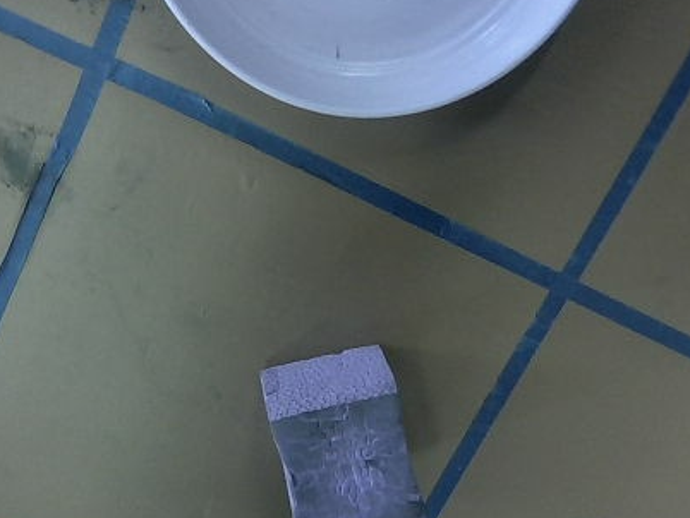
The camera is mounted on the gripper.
Query: I'd like the distance from the camera to pixel column 42, row 222.
Result: The depth is 35.4 cm.
Query: What is the depth value of pixel column 659, row 307?
Result: About 39.8 cm.
Query: i need the depth for pixel column 412, row 83
Result: 34.5 cm from the camera.
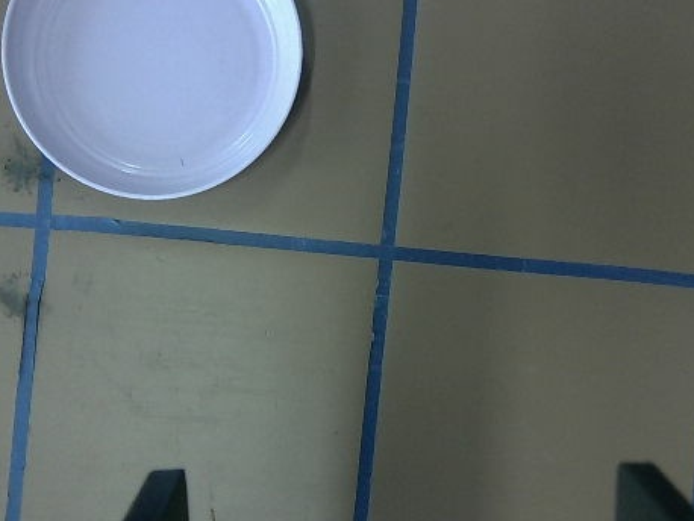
Query: I'd like the distance from the camera to pixel column 196, row 503.
Result: The depth is 49.2 cm.
Query: What is the depth value of pixel column 284, row 250?
Result: About 48.8 cm.
Query: i need the depth for pixel column 276, row 56
Result: 47.3 cm from the camera.
